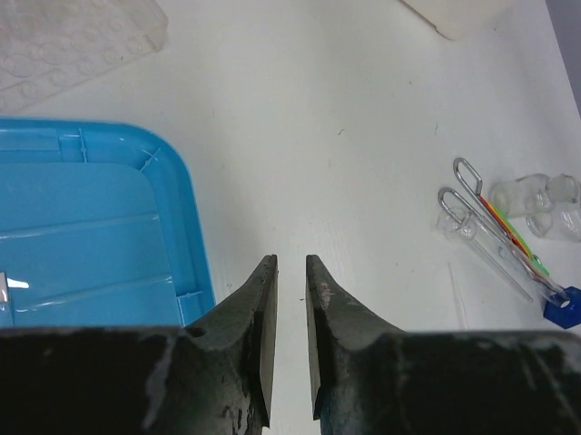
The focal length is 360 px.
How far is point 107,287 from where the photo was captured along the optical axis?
0.21 metres

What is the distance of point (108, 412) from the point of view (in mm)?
30

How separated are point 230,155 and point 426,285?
227 millimetres

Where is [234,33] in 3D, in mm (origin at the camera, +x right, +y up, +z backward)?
(-52, 156, -300)

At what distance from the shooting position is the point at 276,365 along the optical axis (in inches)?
10.41

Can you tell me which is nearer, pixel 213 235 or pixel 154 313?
pixel 154 313

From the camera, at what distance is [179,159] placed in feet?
0.82

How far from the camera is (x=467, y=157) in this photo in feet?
1.38

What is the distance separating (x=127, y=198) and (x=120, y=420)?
22.4 centimetres

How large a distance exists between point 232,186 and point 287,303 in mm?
101

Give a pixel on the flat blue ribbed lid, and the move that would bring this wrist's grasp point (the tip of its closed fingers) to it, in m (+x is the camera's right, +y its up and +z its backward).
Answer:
[82,227], offset (-0.128, 0.013, -0.066)

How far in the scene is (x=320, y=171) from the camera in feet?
1.04

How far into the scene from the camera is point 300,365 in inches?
10.76

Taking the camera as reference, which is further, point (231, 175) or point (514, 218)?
point (514, 218)

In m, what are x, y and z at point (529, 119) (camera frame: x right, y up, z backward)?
(0.337, 0.141, -0.505)

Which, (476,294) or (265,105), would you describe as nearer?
(265,105)

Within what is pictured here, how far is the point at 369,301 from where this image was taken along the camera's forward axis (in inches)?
12.40

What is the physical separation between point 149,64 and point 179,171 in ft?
0.28
